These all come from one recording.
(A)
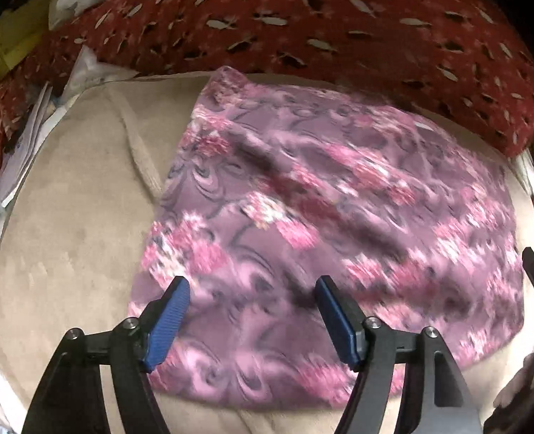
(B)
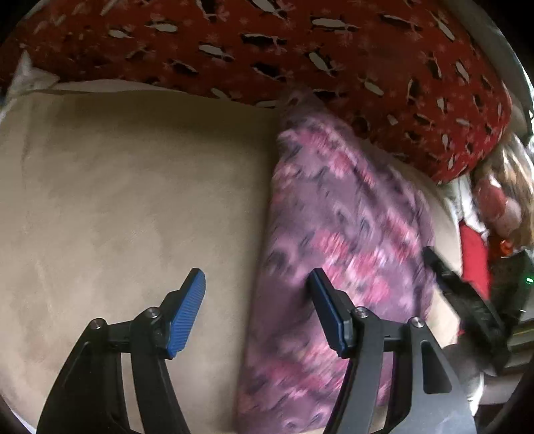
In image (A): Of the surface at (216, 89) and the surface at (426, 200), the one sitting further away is the surface at (216, 89).
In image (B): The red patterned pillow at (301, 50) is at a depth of twenty-one centimetres.
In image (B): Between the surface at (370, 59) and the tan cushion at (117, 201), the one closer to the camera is the tan cushion at (117, 201).
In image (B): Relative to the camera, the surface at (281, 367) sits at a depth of eleven centimetres.
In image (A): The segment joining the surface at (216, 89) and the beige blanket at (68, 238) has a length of twenty-one centimetres.
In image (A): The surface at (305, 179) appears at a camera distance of fifteen centimetres.
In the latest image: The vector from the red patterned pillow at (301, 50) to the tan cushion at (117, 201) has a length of twenty-nine centimetres.
